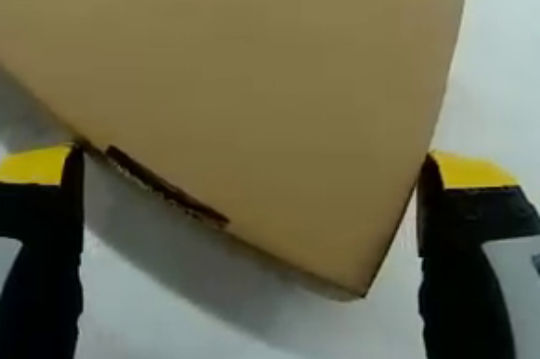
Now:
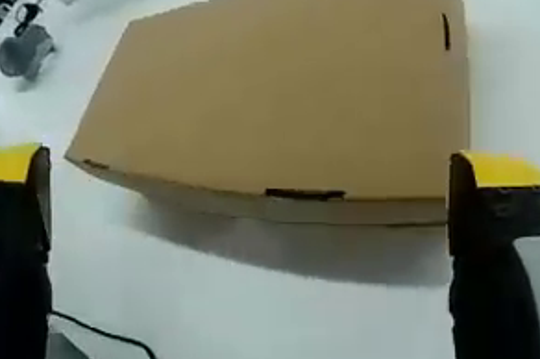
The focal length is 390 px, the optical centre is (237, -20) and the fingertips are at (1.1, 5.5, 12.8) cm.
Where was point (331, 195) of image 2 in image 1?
[200, 211]
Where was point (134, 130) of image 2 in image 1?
out of view
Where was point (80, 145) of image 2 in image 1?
out of view
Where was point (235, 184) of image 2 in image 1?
[74, 115]
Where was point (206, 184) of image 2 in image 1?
[36, 90]
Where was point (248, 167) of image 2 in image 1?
[104, 96]
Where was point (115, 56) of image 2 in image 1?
out of view
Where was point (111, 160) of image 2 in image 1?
out of view
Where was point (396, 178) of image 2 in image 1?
[296, 227]
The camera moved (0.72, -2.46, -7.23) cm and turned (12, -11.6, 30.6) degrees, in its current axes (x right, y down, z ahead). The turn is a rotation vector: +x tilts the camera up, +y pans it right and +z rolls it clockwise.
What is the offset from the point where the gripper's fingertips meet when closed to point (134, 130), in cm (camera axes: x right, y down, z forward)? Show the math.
Match in image 1: out of view, so can't triangulate
Depth ≈ 25.6 cm
Right of the camera ≈ -7.4 cm
Down from the camera ≈ 10.7 cm
Offset = (right, down, depth) − fingertips = (-7.4, 10.7, 25.6) − (1.1, 5.5, 12.8) = (-8.5, 5.2, 12.8) cm
Between the fingers? no
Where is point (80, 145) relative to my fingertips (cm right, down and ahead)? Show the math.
Match in image 1: out of view, so can't triangulate
Depth ≈ 28.4 cm
Right of the camera ≈ -13.1 cm
Down from the camera ≈ 13.7 cm
Offset = (right, down, depth) − fingertips = (-13.1, 13.7, 28.4) − (1.1, 5.5, 12.8) = (-14.2, 8.2, 15.6) cm
Between the fingers? no
